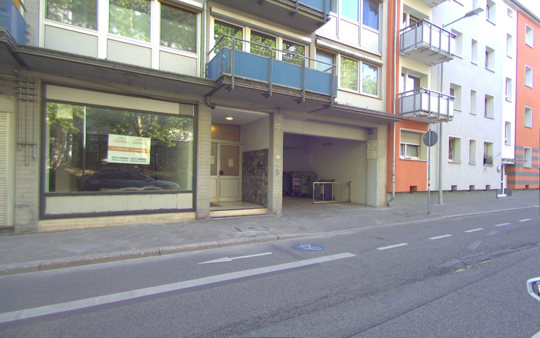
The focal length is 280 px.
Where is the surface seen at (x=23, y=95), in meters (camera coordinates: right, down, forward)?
(-5.52, -1.60, 6.16)

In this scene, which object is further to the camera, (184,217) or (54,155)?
(54,155)

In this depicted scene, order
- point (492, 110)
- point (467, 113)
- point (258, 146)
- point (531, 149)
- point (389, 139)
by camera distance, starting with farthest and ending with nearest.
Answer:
point (531, 149), point (492, 110), point (467, 113), point (389, 139), point (258, 146)

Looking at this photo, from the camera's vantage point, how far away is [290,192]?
1614 cm

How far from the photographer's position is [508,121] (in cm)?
1855

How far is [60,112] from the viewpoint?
22.6ft

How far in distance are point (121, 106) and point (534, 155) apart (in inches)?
1072

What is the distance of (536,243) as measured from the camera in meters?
6.34

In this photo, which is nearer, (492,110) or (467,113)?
(467,113)

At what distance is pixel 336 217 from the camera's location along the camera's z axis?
9165 millimetres

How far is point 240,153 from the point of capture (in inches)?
453

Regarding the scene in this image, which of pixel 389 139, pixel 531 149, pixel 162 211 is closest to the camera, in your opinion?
pixel 162 211

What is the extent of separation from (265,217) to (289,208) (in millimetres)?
1705

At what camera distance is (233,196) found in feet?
37.4

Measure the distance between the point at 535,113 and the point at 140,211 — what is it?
2722cm

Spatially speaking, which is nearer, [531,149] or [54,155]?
[54,155]

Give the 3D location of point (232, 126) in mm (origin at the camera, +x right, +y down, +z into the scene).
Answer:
(-1635, -1782, 11395)

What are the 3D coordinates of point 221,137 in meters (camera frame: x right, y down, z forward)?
(-2.04, -1.29, 11.13)

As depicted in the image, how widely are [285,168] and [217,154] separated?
8.14 metres

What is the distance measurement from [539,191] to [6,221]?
31057mm

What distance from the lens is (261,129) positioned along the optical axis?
394 inches

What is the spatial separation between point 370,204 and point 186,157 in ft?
26.3

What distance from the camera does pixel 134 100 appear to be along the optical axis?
7.38 meters
